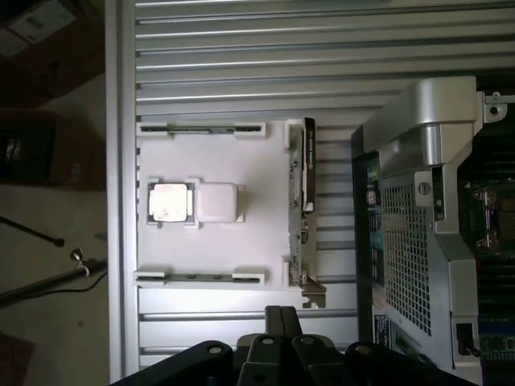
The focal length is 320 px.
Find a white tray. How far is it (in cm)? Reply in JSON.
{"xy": [257, 165], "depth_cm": 36.8}
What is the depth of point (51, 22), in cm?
98.0
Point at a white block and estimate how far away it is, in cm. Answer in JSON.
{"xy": [219, 203], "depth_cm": 22.5}
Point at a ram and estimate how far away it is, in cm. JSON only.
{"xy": [199, 277], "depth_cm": 35.4}
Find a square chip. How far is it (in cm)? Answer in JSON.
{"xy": [170, 201], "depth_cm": 35.8}
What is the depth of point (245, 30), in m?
0.385
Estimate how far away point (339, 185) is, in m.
0.375
